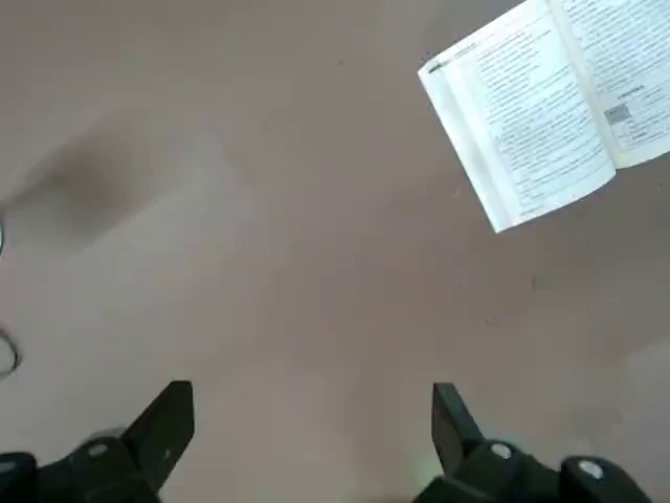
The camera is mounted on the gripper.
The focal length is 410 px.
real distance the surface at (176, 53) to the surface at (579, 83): 49.5 cm
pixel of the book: (555, 105)
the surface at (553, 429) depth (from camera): 64.1 cm
